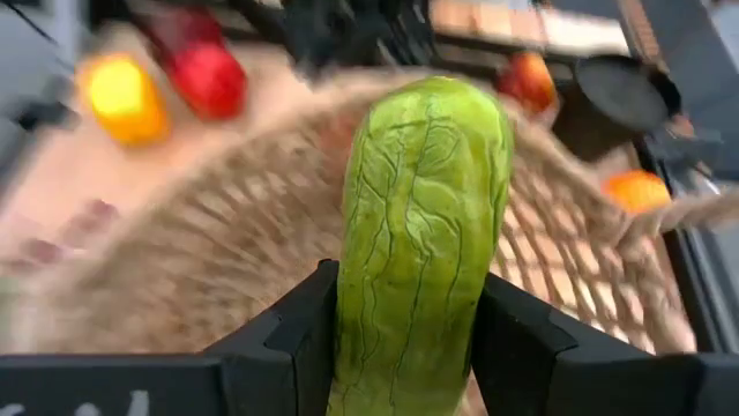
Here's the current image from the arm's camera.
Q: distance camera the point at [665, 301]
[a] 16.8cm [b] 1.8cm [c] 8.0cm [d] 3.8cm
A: a
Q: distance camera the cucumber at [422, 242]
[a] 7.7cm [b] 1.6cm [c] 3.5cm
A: a
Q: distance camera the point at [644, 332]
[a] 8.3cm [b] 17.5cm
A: b
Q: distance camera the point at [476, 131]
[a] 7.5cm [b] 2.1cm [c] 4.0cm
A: a
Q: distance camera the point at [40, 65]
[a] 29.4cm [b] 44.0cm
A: b
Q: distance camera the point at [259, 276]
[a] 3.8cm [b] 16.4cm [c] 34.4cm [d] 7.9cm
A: c
